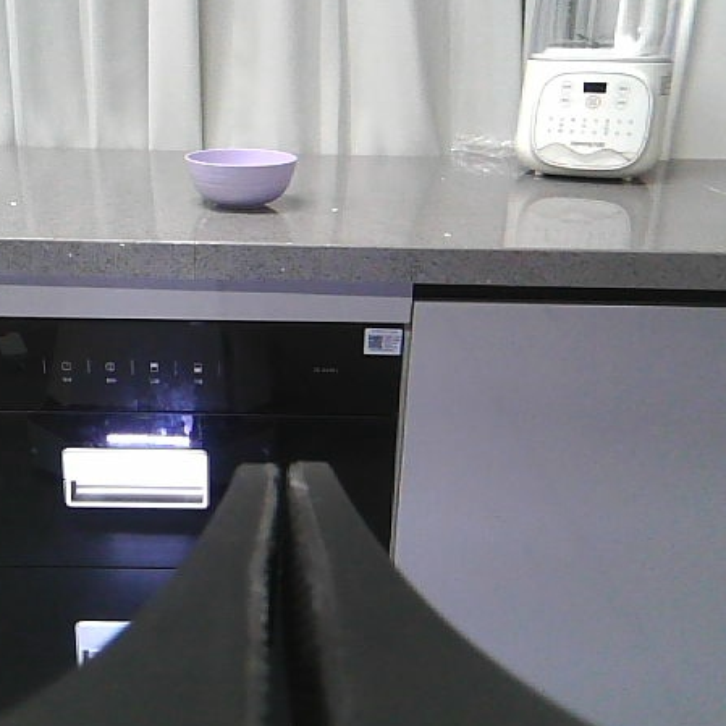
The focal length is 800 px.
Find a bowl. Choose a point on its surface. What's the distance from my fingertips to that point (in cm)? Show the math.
Where the fingertips would meet: pixel (286, 523), depth ≈ 12.0 cm
Bowl: pixel (230, 177), depth ≈ 89.7 cm
Forward = object depth - fingertip depth = 89.7 - 12.0 = 77.7 cm
Right of the fingertips ≈ -6.2 cm
Down from the fingertips ≈ -19.4 cm
Total distance = √(forward² + right² + down²) = √(77.7² + (-6.2)² + (-19.4)²) = 80.3 cm
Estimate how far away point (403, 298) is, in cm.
83.4
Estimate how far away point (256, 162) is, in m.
1.009
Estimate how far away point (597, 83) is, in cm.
109.8
